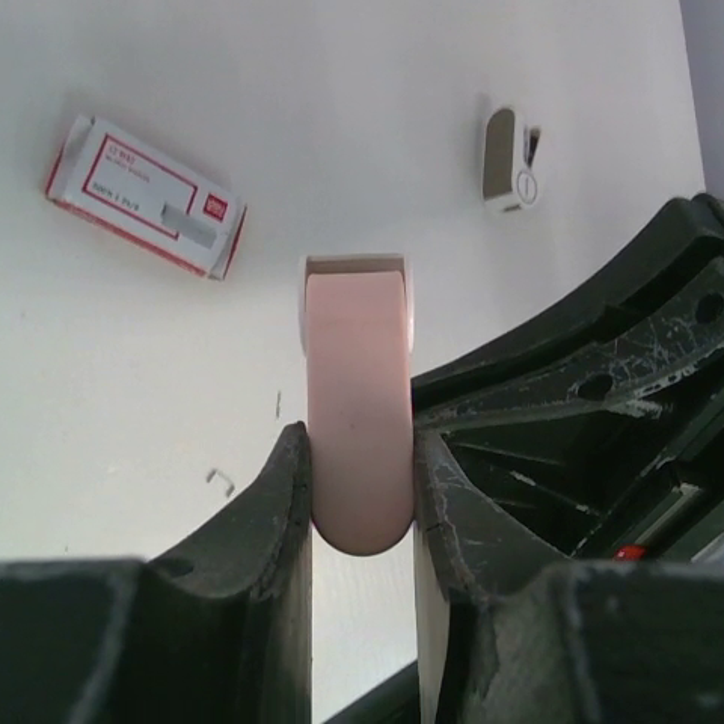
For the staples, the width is 1.5 in.
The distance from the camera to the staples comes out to 10.6 in.
